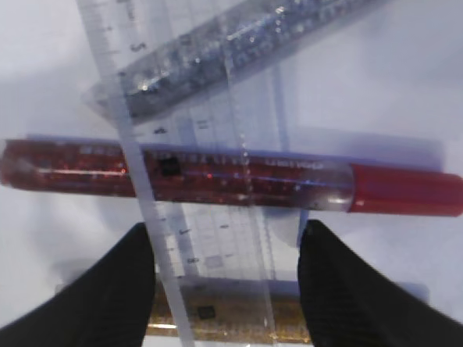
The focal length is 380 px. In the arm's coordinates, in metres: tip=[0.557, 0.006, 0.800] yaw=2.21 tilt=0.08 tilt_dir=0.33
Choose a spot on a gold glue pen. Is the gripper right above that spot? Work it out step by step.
Gold glue pen: at (219, 318)
Going straight down, the gripper lands at: (224, 231)
Error right in the picture ~ -0.002 m
Error up in the picture ~ -0.027 m
Picture right, in the arm's axes = (cos(yaw), sin(yaw)) = (cos(2.21), sin(2.21)) = (-0.597, 0.803)
Picture up, in the arm's axes = (-sin(yaw), cos(yaw)) = (-0.803, -0.597)
Move = error right * picture right + error up * picture up = -0.002 * (-0.597, 0.803) + (-0.027) * (-0.803, -0.597) = (0.023, 0.015) m
Target = tip + move = (0.557, 0.006) + (0.023, 0.015) = (0.580, 0.021) m
Length of the move = sqrt(0.023**2 + 0.015**2) = 0.027 m
Lined up (within 0.02 m)? 0.027 >= 0.02, so no
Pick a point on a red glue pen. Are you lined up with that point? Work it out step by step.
Red glue pen: at (399, 191)
Going straight down, the gripper lands at: (224, 231)
Error right in the picture ~ 0.048 m
Error up in the picture ~ 0.021 m
Picture right, in the arm's axes = (cos(yaw), sin(yaw)) = (cos(2.21), sin(2.21)) = (-0.597, 0.803)
Picture up, in the arm's axes = (-sin(yaw), cos(yaw)) = (-0.803, -0.597)
Move = error right * picture right + error up * picture up = 0.048 * (-0.597, 0.803) + 0.021 * (-0.803, -0.597) = (-0.046, 0.026) m
Target = tip + move = (0.557, 0.006) + (-0.046, 0.026) = (0.511, 0.032) m
Length of the move = sqrt((-0.046)**2 + 0.026**2) = 0.053 m
Lined up (within 0.02 m)? 0.053 >= 0.02, so no
